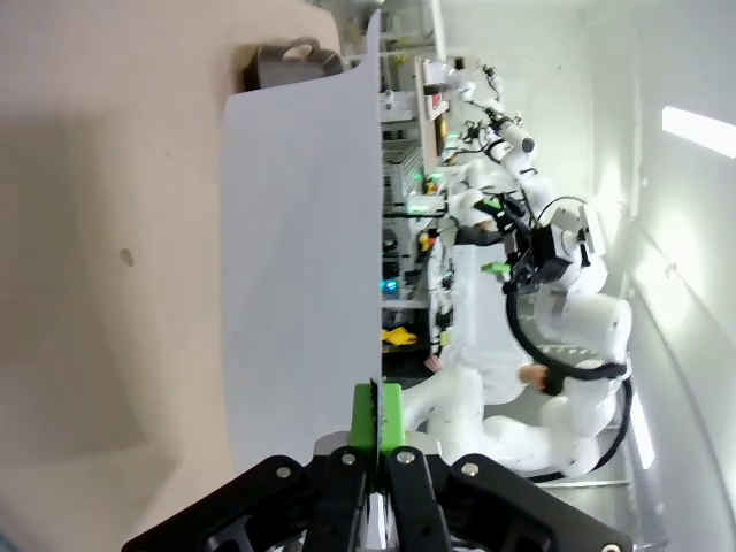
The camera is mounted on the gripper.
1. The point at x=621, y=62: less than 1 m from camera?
No.
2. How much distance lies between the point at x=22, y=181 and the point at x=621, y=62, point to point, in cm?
Around 450.9 cm, point to point.
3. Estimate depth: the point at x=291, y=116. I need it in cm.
Estimated at 16.5 cm.
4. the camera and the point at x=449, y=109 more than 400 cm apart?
No.
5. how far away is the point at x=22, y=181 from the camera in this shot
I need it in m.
0.186 m from the camera.
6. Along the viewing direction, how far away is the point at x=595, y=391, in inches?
28.5 in from the camera.
